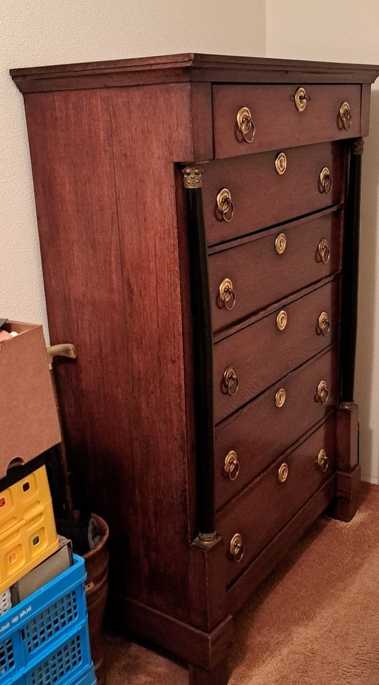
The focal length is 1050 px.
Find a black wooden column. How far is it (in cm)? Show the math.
Pixel: (202, 354)
Edge pixels: (193, 165), (210, 543)
Apparent size = √((210 − 193)² + (543 − 165)²) = 378 px
Physical size ≈ 84.9 cm
Distance = focal length × physical size / apparent size = 1050 × 84.9 / 378 = 235.8 cm
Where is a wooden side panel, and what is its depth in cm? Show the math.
Pixel: (120, 315)
Edge pixels: (100, 93), (149, 602)
Apparent size = √((149 − 100)² + (602 − 93)²) = 511 px
Physical size ≈ 119.2 cm
Distance = focal length × physical size / apparent size = 1050 × 119.2 / 511 = 244.9 cm
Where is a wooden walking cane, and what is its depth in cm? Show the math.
Pixel: (61, 447)
Edge pixels: (58, 345), (69, 519)
Apparent size = √((69 − 58)² + (519 − 345)²) = 174 px
Physical size ≈ 42.0 cm
Distance = focal length × physical size / apparent size = 1050 × 42.0 / 174 = 253.4 cm
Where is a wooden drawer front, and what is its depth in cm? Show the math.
Pixel: (275, 498)
Edge pixels: (225, 579), (335, 421)
Apparent size = √((335 − 225)² + (579 − 421)²) = 193 px
Physical size ≈ 51.5 cm
Distance = focal length × physical size / apparent size = 1050 × 51.5 / 193 = 280.2 cm
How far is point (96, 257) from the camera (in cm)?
242.7
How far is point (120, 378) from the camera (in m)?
2.48
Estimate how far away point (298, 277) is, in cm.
277.9
